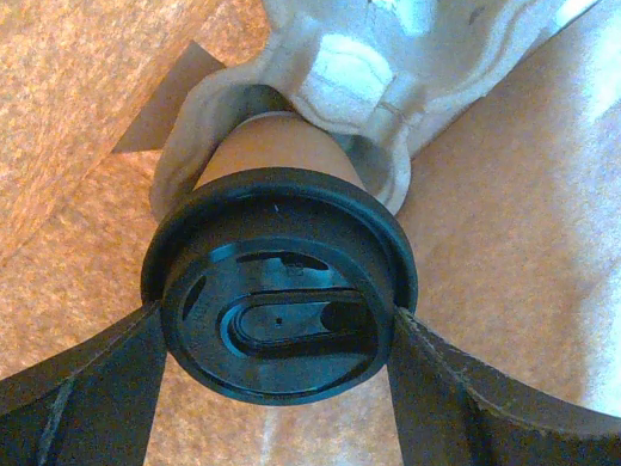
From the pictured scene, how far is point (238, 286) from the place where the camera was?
0.433 feet

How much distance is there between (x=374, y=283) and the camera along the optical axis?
0.128 m

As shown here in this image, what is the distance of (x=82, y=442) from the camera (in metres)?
0.081

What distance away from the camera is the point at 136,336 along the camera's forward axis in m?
0.110

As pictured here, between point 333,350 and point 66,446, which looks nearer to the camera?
point 66,446

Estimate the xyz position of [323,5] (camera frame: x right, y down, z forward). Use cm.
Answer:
(0.5, -9.5, 19.4)

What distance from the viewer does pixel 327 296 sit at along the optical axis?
0.435 feet

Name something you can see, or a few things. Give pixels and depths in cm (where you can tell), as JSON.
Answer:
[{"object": "pale moulded pulp tray", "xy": [389, 13], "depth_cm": 20.1}, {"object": "coffee cup", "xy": [270, 157]}]

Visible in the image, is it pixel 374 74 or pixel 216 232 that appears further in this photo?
pixel 374 74

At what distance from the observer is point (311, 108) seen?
204 mm

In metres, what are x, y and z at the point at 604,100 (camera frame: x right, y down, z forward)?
(0.120, -0.054, 0.189)

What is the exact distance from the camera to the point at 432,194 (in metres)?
0.229

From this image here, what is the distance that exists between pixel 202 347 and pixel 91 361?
5.1 cm

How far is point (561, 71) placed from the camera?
0.198m

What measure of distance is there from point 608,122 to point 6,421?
0.712ft

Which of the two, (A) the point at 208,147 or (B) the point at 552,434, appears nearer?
(B) the point at 552,434

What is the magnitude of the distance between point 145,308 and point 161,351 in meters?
0.014

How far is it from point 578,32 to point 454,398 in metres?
0.183
